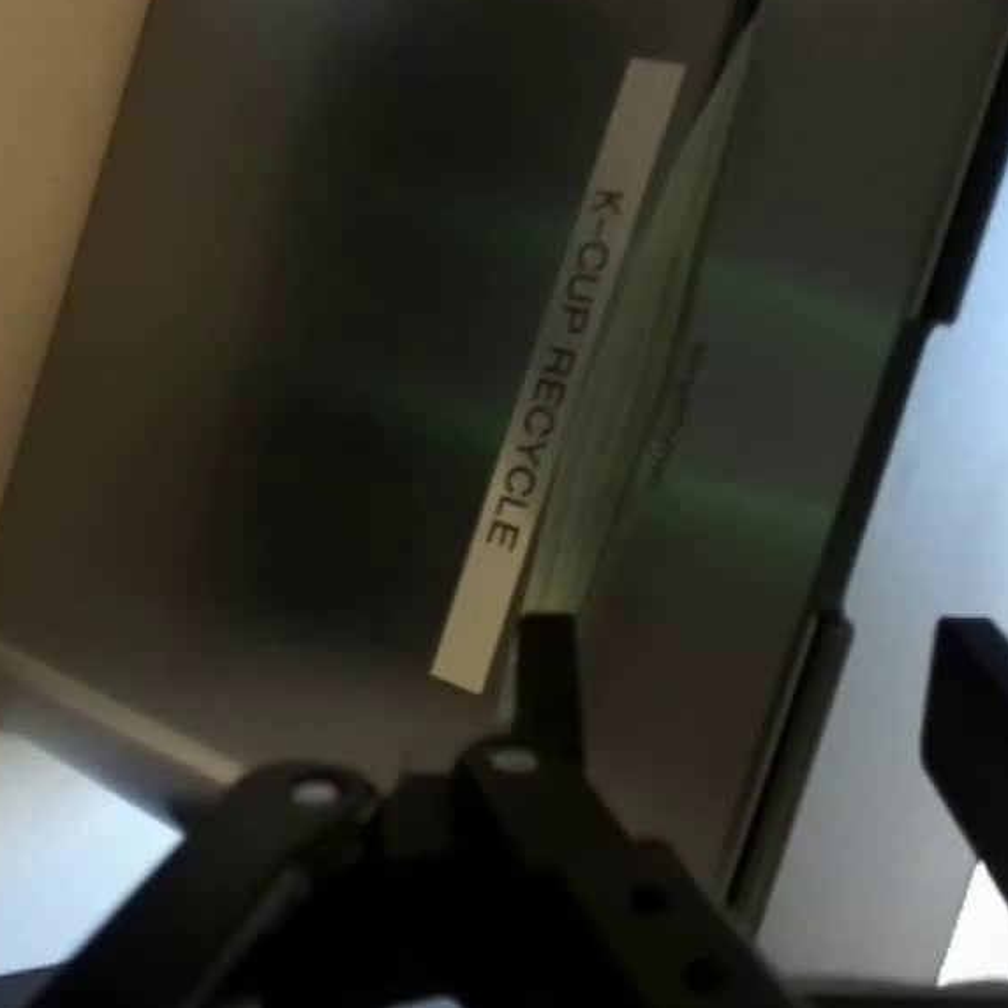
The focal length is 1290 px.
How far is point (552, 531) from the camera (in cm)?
24.4
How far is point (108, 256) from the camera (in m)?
0.326
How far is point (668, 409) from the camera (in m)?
0.235
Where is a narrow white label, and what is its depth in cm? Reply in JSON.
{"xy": [570, 330], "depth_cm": 25.0}
